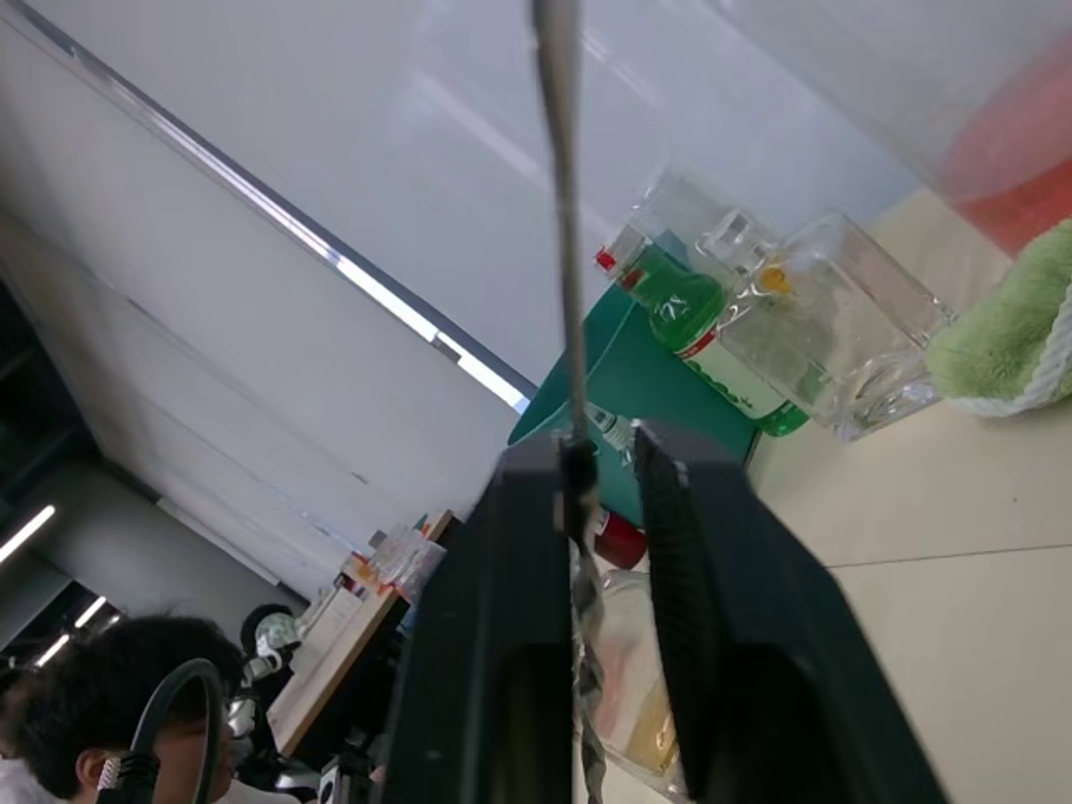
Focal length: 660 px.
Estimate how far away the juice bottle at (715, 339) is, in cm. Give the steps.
Real span ~ 19.3 cm
Edges: (616, 240), (801, 425)
Span in pixels = sqrt((801 - 616)**2 + (425 - 240)**2) = 262 px
Distance from the camera = focal length * real span / span in pixels = 660 * 19.3 / 262 = 48.6 cm
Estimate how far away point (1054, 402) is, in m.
0.30
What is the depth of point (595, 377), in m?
0.47
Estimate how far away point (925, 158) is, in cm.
34.0
